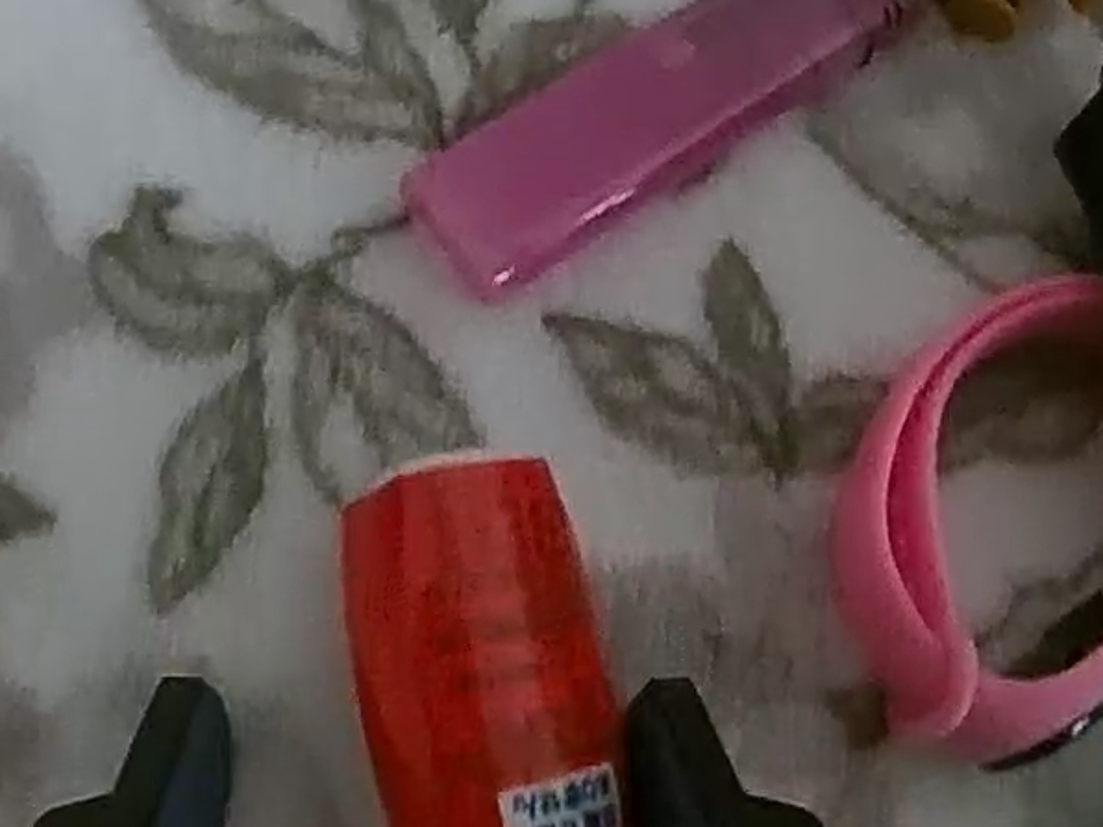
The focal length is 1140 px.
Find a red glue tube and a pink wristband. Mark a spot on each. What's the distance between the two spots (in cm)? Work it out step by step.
Red glue tube: pixel (487, 705), depth ≈ 10.5 cm
Pink wristband: pixel (979, 715), depth ≈ 10.8 cm
Offset across the image ≈ 5.3 cm
Depth offset = 10.8 − 10.5 = 0.3 cm
Straight-line distance = √(offset across the image² + depth offset²) = √(5.3² + 0.3²) = 5.3 cm
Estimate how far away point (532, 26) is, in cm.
15.1
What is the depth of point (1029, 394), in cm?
13.5
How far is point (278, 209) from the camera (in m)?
0.143
